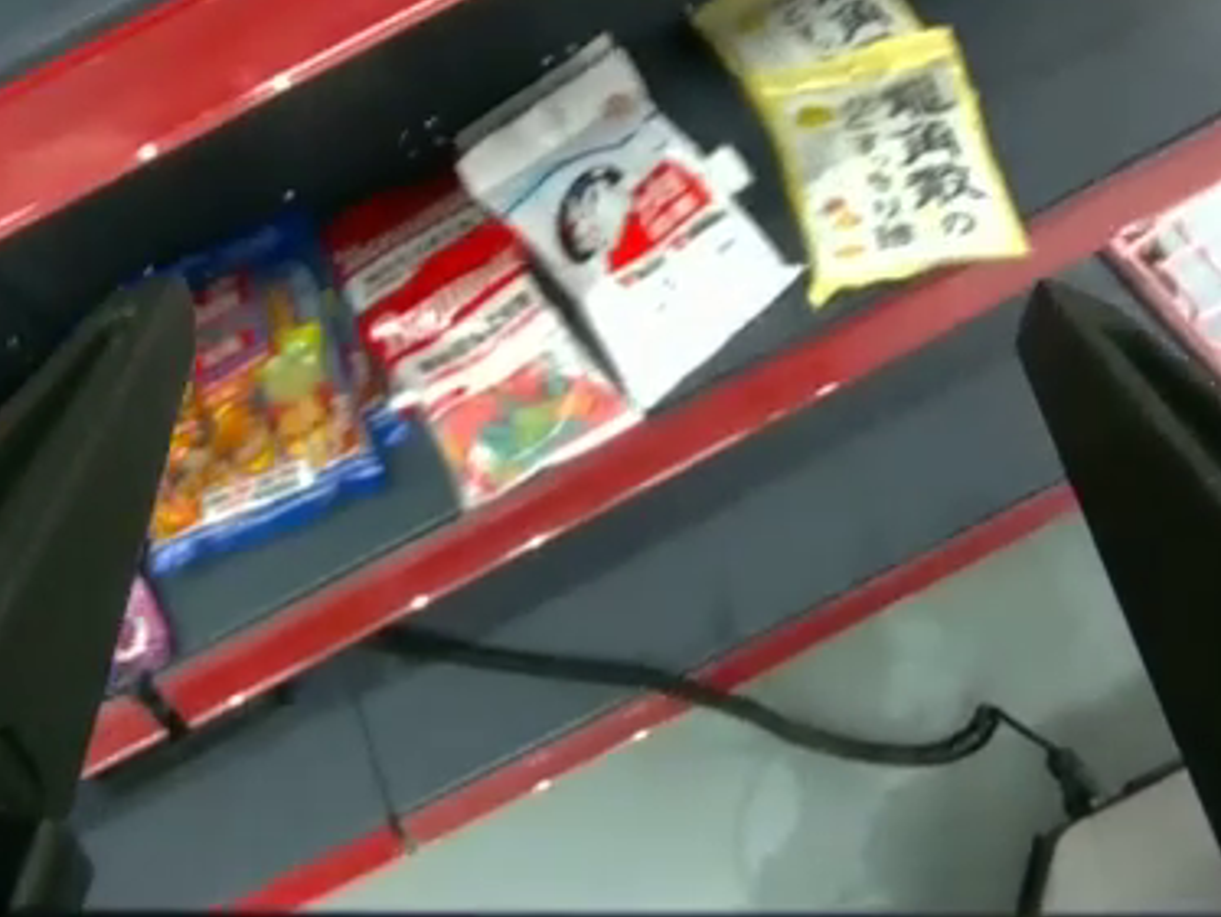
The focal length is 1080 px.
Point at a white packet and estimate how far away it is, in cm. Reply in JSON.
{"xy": [582, 168], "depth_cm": 72.8}
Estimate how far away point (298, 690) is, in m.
1.074
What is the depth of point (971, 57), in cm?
75.6
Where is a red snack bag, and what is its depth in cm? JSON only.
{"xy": [494, 376], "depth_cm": 69.3}
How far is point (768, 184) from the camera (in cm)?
73.5
